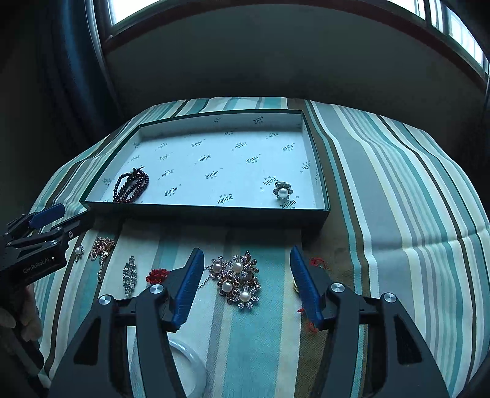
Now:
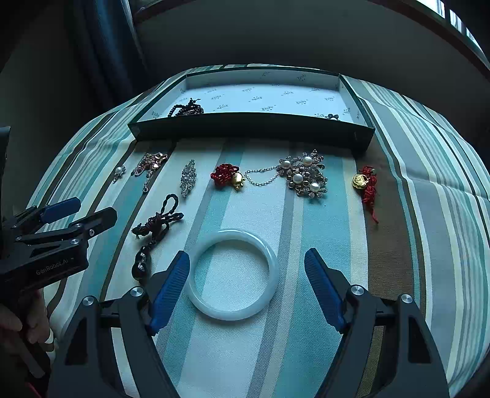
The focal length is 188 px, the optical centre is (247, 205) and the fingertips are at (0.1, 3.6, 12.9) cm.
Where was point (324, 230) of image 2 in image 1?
[252, 343]
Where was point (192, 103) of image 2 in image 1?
[137, 171]
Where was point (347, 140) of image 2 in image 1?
[296, 221]
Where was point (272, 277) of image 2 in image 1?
[200, 382]
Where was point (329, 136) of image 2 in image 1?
[273, 220]
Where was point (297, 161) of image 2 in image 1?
[228, 266]
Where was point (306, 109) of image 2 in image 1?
[255, 173]
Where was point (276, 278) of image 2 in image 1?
[204, 383]
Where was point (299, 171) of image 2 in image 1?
[229, 278]
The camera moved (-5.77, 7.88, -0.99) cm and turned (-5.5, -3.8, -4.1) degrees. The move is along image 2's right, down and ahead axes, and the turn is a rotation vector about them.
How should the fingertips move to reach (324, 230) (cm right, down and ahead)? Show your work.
Same point in image 1: (252, 343)
Lens distortion: too large to triangulate
Depth ≈ 14.4 cm
Right of the camera ≈ 6.3 cm
Down from the camera ≈ 2.0 cm
From the fingertips = (right, down, depth) - fingertips = (6.3, 2.0, 14.4) - (0.1, 3.6, 12.9) = (6.2, -1.6, 1.5) cm
Would closing now pinch that exact spot? no
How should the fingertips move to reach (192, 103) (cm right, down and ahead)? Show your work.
Same point in image 1: (137, 171)
Lens distortion: too large to triangulate
Depth ≈ 26.1 cm
Right of the camera ≈ -8.8 cm
Down from the camera ≈ -16.4 cm
From the fingertips = (right, down, depth) - fingertips = (-8.8, -16.4, 26.1) - (0.1, 3.6, 12.9) = (-8.9, -20.0, 13.2) cm
Would closing now pinch that exact spot? no
